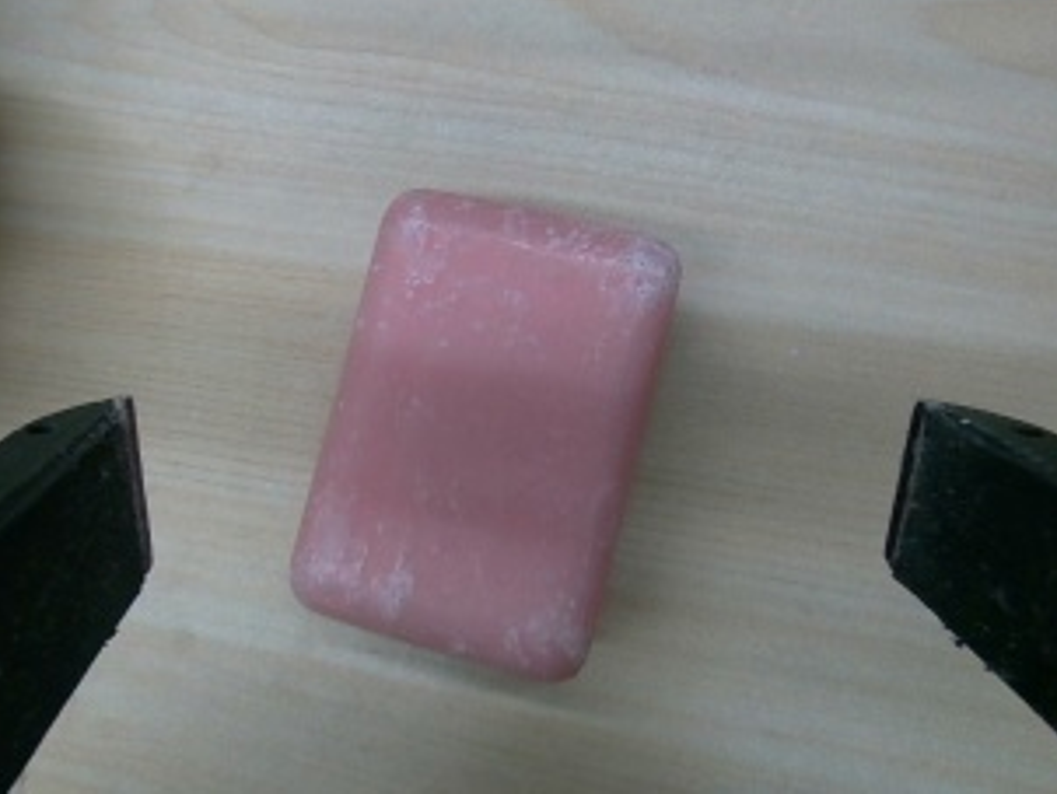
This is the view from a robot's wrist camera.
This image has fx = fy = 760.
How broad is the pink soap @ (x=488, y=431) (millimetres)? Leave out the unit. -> 49
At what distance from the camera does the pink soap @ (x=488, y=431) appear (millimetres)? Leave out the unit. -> 124
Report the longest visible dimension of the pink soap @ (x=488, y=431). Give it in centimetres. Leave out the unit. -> 7.4
